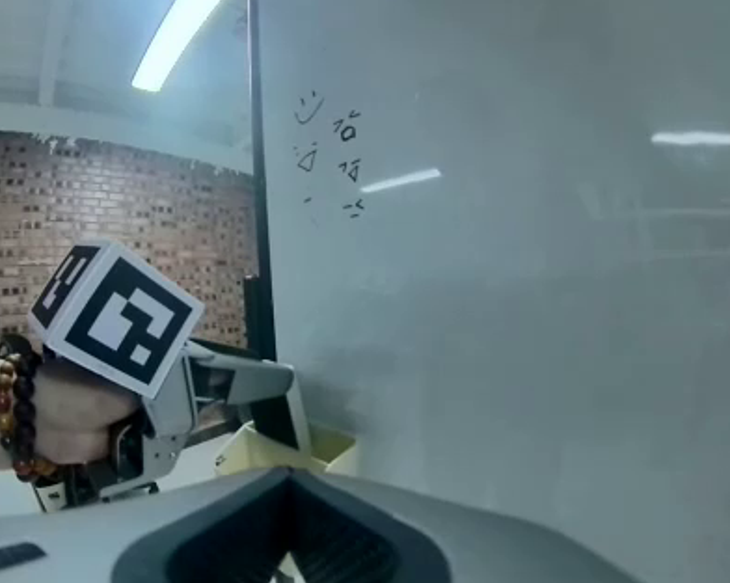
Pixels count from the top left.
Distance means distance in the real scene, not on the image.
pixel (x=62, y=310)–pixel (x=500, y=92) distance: 30.6 cm
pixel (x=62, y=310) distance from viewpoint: 8.3 cm
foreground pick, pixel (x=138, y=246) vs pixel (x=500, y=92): pixel (x=500, y=92)
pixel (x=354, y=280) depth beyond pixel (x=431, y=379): 3.5 cm
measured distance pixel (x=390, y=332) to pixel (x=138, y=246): 219.5 cm
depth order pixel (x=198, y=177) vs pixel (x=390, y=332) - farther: pixel (x=198, y=177)
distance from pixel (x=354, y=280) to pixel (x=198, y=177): 252.8 cm
